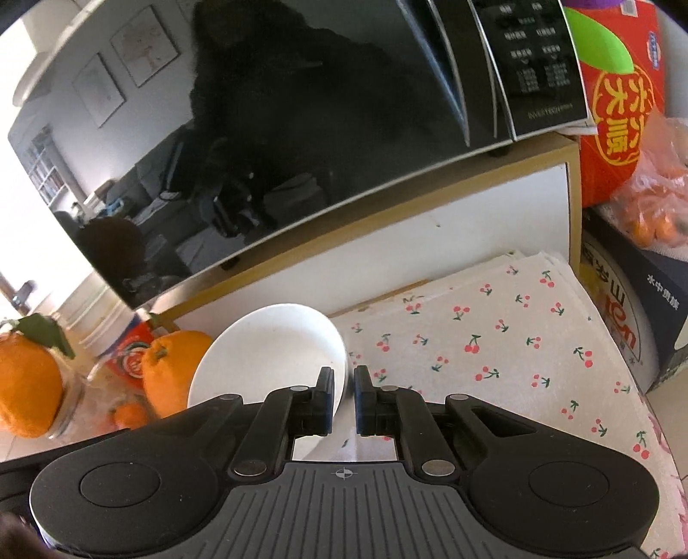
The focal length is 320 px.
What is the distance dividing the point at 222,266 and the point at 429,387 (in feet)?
0.807

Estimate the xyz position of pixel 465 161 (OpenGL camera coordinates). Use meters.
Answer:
(0.114, 0.130, -0.272)

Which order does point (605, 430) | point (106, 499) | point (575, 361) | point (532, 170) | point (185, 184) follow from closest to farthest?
1. point (106, 499)
2. point (605, 430)
3. point (575, 361)
4. point (185, 184)
5. point (532, 170)

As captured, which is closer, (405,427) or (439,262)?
(405,427)

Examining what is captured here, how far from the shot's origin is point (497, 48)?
0.143 m

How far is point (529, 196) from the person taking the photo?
262 millimetres

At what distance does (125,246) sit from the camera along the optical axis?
0.232m

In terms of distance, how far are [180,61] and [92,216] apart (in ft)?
0.500

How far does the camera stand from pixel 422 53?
15.9 cm

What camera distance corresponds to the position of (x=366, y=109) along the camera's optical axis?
0.603 feet

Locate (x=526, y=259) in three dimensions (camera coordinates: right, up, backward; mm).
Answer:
(167, 36, -263)

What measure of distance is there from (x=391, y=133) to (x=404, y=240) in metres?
0.117

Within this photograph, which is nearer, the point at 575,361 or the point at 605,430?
the point at 605,430

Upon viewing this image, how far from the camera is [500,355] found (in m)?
0.220

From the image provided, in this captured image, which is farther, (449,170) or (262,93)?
(449,170)

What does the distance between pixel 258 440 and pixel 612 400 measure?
21.3 centimetres

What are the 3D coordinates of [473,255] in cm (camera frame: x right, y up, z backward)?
(12.7, 4.2, -29.9)

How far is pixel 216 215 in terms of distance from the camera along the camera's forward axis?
0.741 feet

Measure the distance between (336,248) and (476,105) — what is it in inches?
7.01

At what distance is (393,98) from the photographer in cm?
17.9

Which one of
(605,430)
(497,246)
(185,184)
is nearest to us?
(605,430)

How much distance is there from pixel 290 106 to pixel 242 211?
8.5 cm

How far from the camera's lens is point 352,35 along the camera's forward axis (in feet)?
0.500
